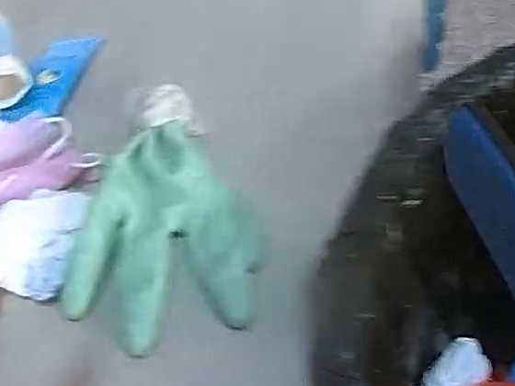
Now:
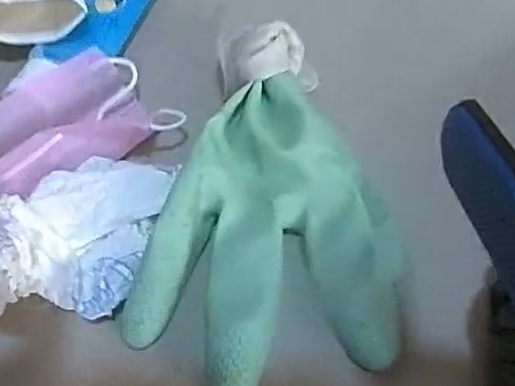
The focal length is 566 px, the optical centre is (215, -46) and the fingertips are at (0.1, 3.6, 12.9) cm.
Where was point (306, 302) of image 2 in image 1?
[188, 282]
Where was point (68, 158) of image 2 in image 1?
[21, 190]
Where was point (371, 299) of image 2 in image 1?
[231, 278]
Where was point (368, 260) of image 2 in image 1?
[230, 251]
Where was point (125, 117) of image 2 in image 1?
[62, 159]
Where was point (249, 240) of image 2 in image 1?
[145, 240]
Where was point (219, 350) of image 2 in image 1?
[126, 316]
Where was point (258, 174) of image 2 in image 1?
[152, 193]
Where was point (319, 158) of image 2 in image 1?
[195, 180]
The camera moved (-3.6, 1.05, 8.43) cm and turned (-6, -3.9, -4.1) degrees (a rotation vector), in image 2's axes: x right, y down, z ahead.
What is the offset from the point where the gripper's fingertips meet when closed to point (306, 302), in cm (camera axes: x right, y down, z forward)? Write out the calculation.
In image 1: (188, 282)
Lens distortion: too large to triangulate
Depth ≈ 16.4 cm
Right of the camera ≈ 3.1 cm
Down from the camera ≈ 11.9 cm
Offset = (right, down, depth) - fingertips = (3.1, 11.9, 16.4) - (0.1, 3.6, 12.9) = (3.0, 8.3, 3.5) cm
If I closed now, would that point be between the fingertips? no
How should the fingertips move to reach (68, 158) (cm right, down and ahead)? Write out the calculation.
In image 1: (21, 190)
Lens distortion: too large to triangulate
Depth ≈ 21.5 cm
Right of the camera ≈ -6.0 cm
Down from the camera ≈ 8.3 cm
Offset = (right, down, depth) - fingertips = (-6.0, 8.3, 21.5) - (0.1, 3.6, 12.9) = (-6.1, 4.7, 8.6) cm
If I closed now, would that point be between the fingertips? no
